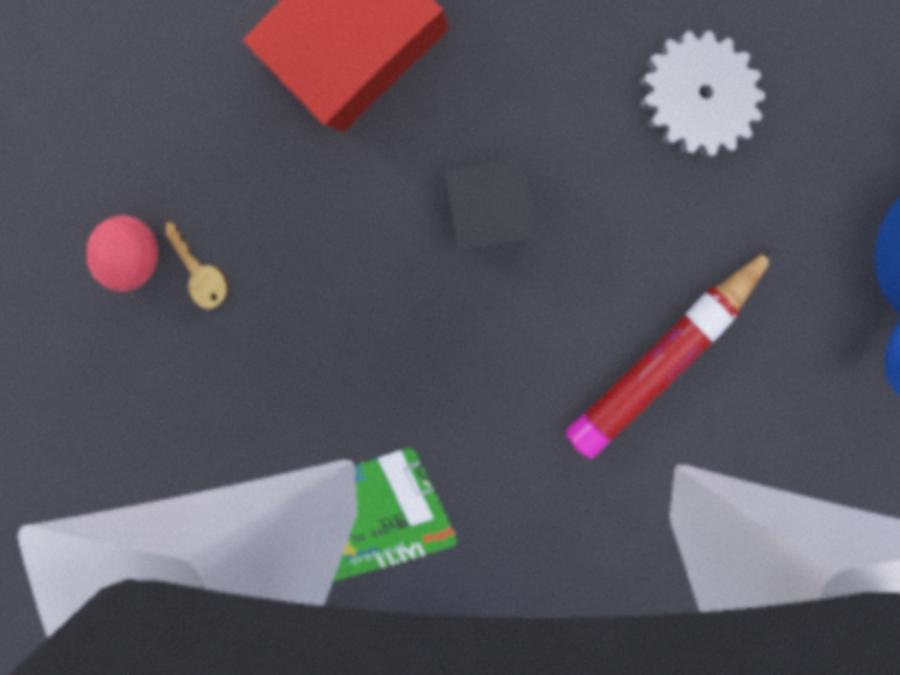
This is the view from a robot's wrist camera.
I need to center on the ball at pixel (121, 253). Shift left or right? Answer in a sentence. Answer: To reach the ball at pixel (121, 253), the hand has to go left.
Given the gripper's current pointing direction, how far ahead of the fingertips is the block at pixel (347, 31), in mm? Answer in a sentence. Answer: The axial distance from the jaws to the block at pixel (347, 31) is 104 mm.
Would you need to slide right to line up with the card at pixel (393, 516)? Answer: no
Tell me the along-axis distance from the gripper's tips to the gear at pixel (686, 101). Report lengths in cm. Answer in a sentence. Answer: The axial distance from the jaws to the gear at pixel (686, 101) is 12.7 cm.
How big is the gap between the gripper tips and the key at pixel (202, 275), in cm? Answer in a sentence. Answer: Distance from the claw tips to the key at pixel (202, 275) is estimated at 19.8 cm.
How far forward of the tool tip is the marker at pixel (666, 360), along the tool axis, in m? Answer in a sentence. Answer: In the gripper's forward direction, the gap from the tips to the marker at pixel (666, 360) measures 0.124 m.
